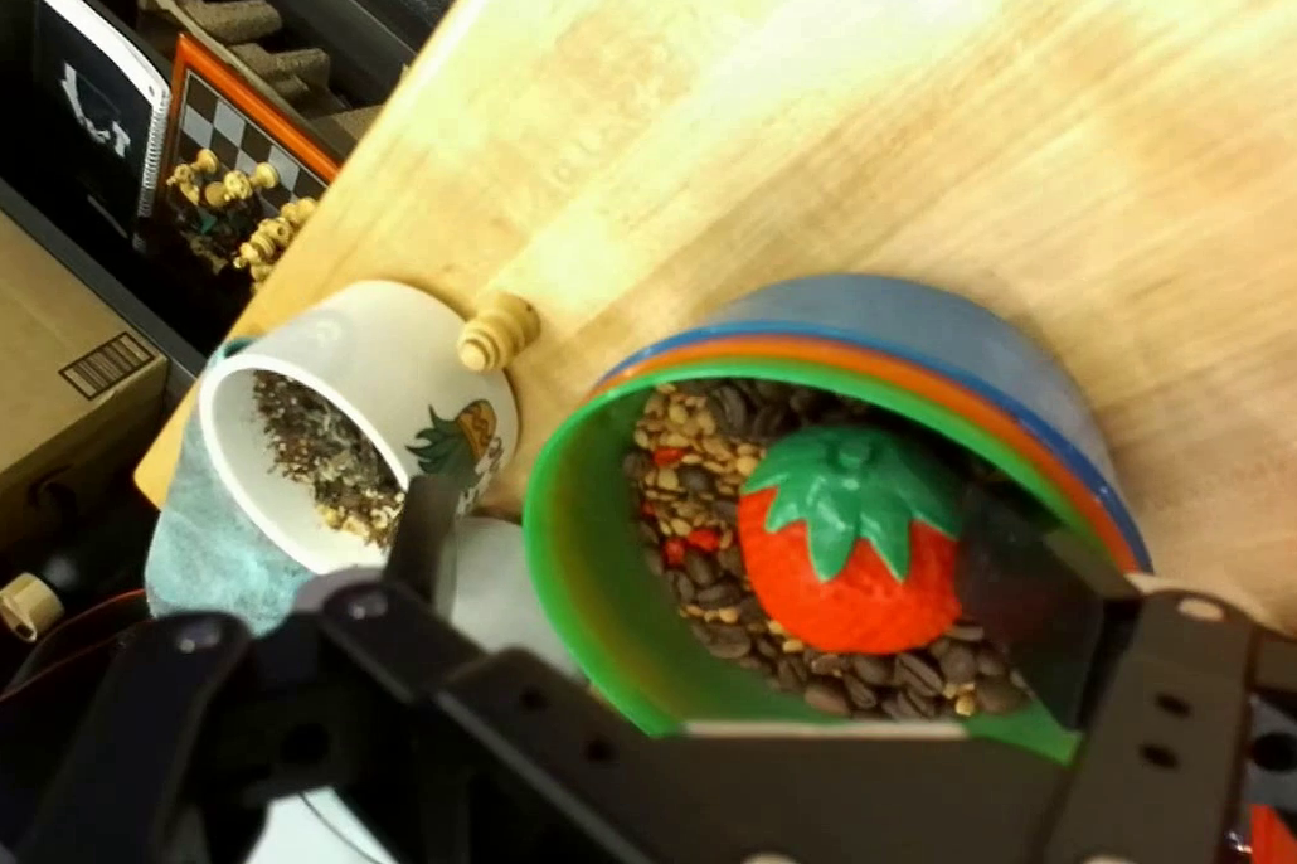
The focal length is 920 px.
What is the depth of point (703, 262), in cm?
22.1
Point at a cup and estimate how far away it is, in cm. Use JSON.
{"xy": [414, 378], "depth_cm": 24.7}
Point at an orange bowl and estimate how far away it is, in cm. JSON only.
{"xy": [827, 346], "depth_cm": 16.1}
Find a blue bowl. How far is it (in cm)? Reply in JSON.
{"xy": [890, 305], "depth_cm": 17.8}
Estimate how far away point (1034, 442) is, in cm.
14.9
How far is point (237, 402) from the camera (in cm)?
27.9
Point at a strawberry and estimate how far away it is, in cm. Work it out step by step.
Position in the image: (853, 543)
Endpoints: (845, 651), (854, 426)
Span in pixels = sqrt((854 - 845)^2 + (651 - 426)^2) = 225 px
True span ≈ 4.6 cm
Distance = focal length * true span / span in pixels = 920 * 4.6 / 225 = 18.8 cm
